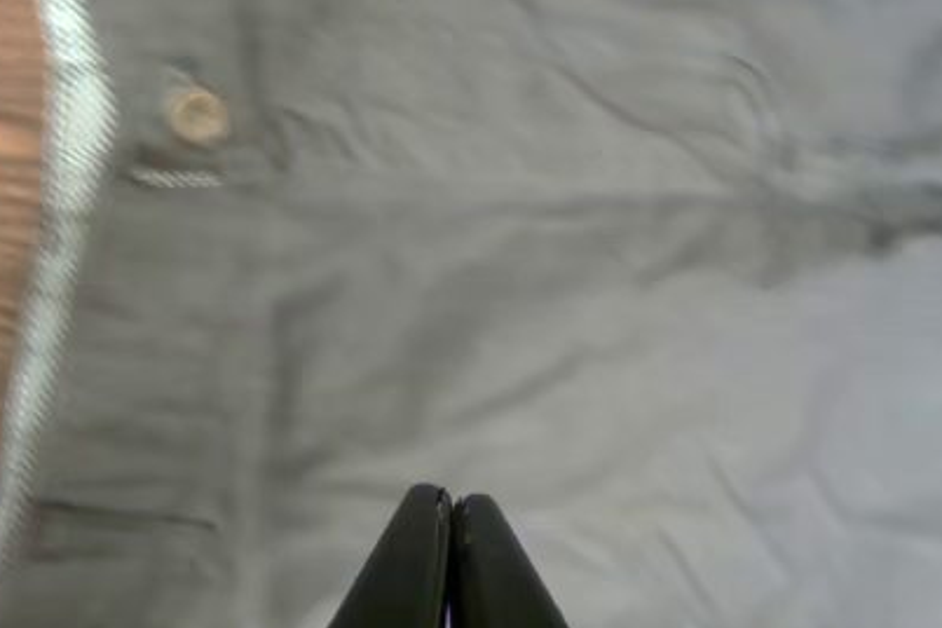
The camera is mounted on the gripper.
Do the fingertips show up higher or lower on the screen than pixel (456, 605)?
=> Higher
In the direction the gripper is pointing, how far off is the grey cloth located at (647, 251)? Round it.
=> 16 centimeters
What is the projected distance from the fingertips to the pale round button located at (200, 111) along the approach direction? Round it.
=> 14 centimeters
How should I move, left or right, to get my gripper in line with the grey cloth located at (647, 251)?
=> Right
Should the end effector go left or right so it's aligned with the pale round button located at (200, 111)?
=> Left
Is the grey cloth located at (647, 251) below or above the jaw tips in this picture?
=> Above
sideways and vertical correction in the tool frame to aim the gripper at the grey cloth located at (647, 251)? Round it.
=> Right 6 centimeters and down 4 centimeters
